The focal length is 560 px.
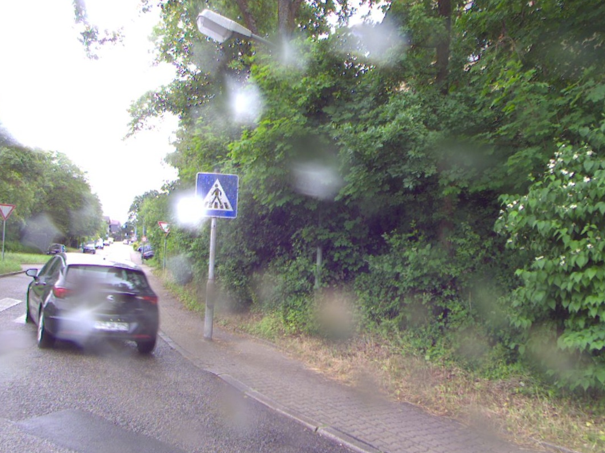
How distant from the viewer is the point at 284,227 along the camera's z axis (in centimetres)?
1227

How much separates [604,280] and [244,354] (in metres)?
5.70

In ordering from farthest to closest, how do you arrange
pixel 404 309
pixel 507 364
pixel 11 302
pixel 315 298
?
pixel 11 302, pixel 315 298, pixel 404 309, pixel 507 364

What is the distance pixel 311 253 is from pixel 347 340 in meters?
2.07

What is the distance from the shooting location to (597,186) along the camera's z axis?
6.01 metres

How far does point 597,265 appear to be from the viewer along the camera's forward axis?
20.5ft

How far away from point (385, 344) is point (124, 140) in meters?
24.8

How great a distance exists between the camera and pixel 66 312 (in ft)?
25.1

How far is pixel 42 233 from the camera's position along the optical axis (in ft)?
231

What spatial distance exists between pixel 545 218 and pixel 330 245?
18.6 feet

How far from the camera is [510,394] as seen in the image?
715 cm

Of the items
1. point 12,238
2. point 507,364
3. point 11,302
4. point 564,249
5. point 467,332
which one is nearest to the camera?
point 564,249

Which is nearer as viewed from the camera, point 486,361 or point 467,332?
point 486,361

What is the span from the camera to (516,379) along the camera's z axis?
23.8 ft

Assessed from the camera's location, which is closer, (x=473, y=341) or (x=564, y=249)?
(x=564, y=249)

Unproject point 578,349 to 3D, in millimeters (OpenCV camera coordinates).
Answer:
(3022, 1303, 6198)

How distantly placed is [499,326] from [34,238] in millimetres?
78399

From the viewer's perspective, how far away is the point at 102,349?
25.4 ft

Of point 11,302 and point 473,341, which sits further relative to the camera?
point 11,302

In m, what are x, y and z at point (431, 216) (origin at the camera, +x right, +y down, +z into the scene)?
(2.21, -0.15, 9.84)

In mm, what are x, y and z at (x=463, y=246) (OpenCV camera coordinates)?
(2378, 291, 8446)

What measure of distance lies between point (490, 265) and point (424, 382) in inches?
101

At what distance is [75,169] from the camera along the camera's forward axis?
66.3 m
